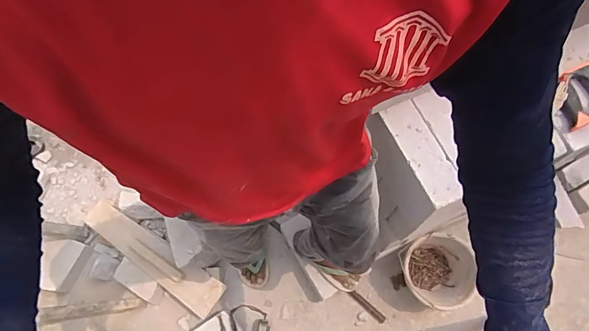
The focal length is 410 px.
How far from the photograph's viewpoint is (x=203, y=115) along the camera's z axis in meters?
0.29

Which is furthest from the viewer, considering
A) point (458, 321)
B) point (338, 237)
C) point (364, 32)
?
point (458, 321)

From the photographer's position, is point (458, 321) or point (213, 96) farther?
point (458, 321)

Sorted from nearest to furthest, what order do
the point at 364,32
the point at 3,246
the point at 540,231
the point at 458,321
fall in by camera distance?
the point at 364,32
the point at 3,246
the point at 540,231
the point at 458,321

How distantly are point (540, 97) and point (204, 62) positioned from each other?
11.50 inches

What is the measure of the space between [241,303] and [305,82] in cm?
126.0

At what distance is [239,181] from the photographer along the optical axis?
0.42 m

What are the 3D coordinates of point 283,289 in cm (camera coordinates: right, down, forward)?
(-3.9, 43.3, 143.6)

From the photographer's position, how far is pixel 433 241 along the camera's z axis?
1412 millimetres

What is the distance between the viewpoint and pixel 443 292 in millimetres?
1317

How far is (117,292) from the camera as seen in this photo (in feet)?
4.76

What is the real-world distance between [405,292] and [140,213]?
3.171 ft

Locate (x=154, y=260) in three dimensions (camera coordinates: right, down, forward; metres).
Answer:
(-0.460, 0.310, 1.359)

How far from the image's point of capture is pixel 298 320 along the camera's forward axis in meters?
1.40

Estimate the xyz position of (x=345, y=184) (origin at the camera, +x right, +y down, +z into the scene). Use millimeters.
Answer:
(82, 31, 657)

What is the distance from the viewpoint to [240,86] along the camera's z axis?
0.27m

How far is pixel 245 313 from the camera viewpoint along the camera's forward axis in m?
1.39

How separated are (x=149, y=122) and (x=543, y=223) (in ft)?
1.33

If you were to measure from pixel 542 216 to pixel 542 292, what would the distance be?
8.2 centimetres

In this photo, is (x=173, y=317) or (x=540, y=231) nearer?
(x=540, y=231)

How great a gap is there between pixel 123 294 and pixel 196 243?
0.42m

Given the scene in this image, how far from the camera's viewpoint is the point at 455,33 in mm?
275

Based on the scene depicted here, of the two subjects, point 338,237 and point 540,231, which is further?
point 338,237
